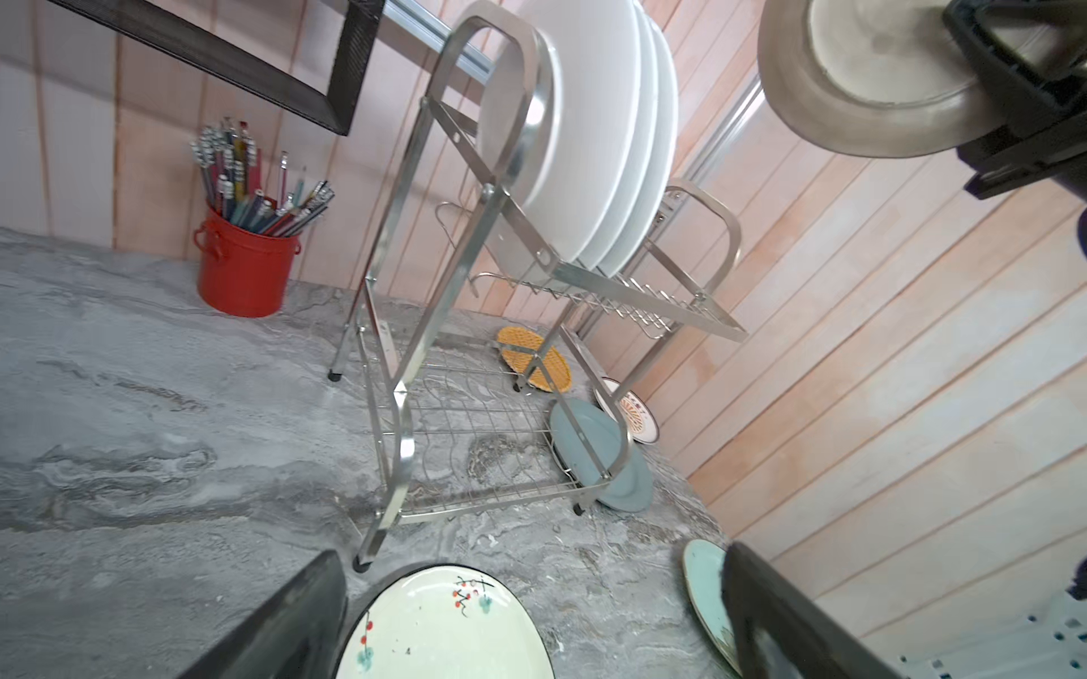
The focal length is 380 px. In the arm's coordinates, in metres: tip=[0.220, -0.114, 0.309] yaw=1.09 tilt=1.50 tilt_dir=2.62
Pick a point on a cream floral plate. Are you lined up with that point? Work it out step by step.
Cream floral plate: at (447, 623)
Going straight down, the gripper lands: below the image
Gap right in the image ≈ 0.081 m
Gap up in the image ≈ 0.127 m
Image right, in the arm's axes = (cos(yaw), sin(yaw)) = (cos(1.09), sin(1.09)) = (0.462, 0.887)
Image up, in the arm's axes = (-sin(yaw), cos(yaw)) = (-0.887, 0.462)
Move = gap right × image right + gap up × image up = 0.081 × (0.462, 0.887) + 0.127 × (-0.887, 0.462) = (-0.075, 0.131) m
New position = tip + move = (0.220, -0.114) + (-0.075, 0.131) = (0.145, 0.017) m
Distance to move = √((-0.075)² + 0.131²) = 0.151 m
Lined up (within 0.02 m)? 0.151 ≥ 0.02, so no
